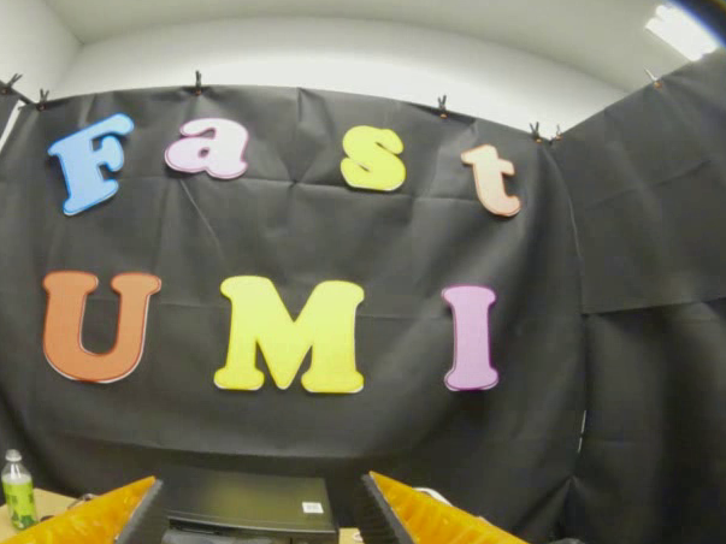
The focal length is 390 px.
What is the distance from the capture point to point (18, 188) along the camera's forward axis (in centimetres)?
80.4

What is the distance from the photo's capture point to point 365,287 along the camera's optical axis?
3.276 ft

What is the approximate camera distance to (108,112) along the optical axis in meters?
1.002

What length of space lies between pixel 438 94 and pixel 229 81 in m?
0.772

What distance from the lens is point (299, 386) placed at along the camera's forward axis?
84.1 cm

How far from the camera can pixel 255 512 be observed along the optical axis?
0.429m

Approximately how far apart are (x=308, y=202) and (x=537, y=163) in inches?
34.98

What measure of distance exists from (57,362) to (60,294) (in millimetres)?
201

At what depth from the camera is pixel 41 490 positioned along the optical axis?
0.565m

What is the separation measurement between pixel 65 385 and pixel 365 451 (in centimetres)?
73.3

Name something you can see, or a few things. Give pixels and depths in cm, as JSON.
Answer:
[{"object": "small green bottle", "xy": [18, 490], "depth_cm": 36.9}, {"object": "toaster oven", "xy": [243, 540], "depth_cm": 37.2}]

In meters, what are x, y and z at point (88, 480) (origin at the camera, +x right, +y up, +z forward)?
(-0.605, -0.531, 0.607)

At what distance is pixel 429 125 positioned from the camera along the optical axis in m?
1.288

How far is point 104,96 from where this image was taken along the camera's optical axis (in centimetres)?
101.9

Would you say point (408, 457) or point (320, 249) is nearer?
point (408, 457)

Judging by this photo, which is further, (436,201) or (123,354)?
(436,201)

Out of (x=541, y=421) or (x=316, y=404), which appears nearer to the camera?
(x=316, y=404)

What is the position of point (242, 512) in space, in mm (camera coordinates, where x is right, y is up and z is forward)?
(-149, -373, 423)
